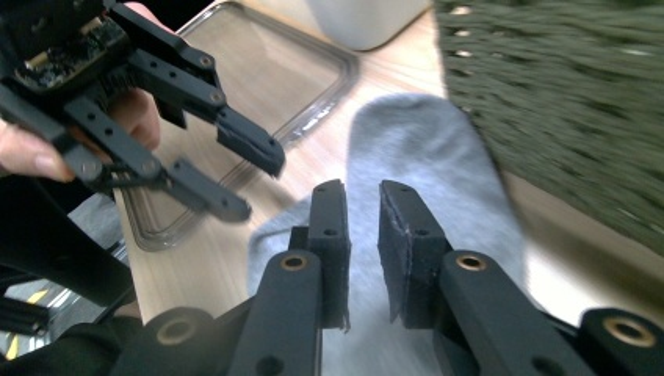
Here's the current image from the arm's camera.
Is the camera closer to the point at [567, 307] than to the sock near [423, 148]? yes
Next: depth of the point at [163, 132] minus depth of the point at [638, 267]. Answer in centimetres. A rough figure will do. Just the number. 19
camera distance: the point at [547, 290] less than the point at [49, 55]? yes
